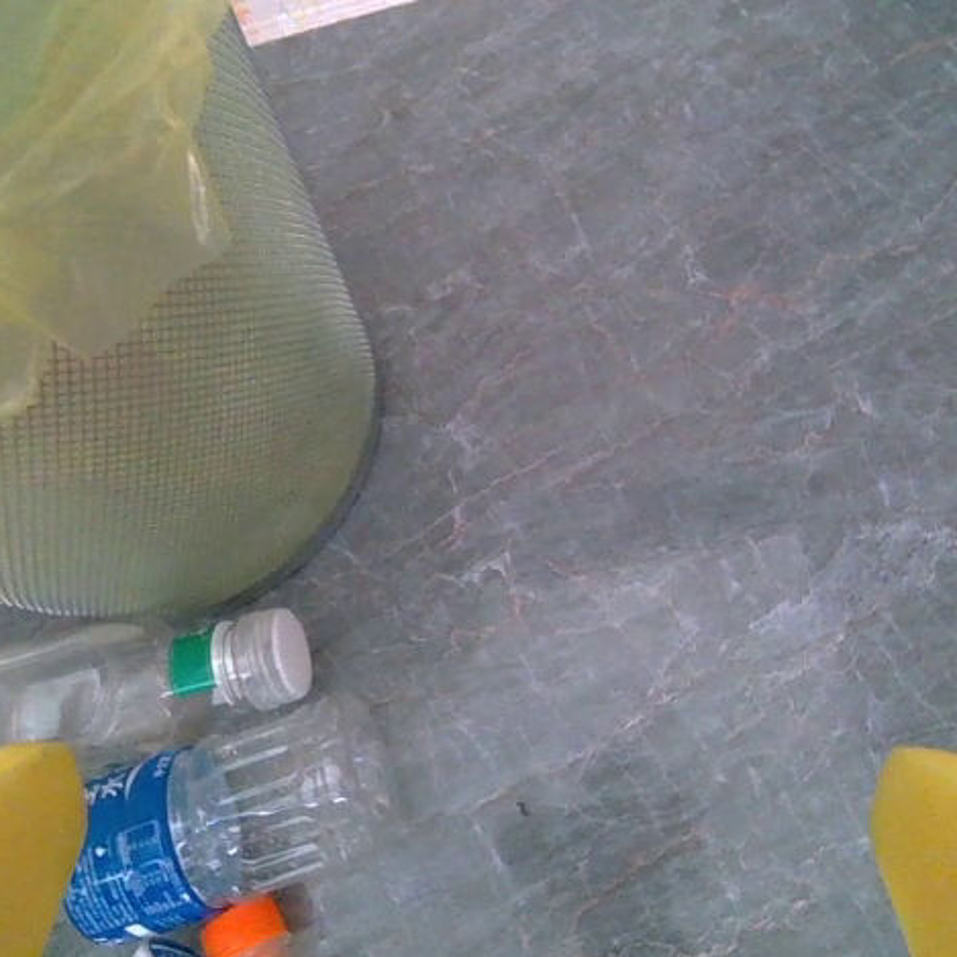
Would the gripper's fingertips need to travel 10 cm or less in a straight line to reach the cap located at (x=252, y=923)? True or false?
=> False.
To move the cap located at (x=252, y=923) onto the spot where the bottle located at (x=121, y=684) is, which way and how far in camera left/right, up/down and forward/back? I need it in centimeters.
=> Left: 6.1 cm / up: 8.6 cm / forward: 2.4 cm.
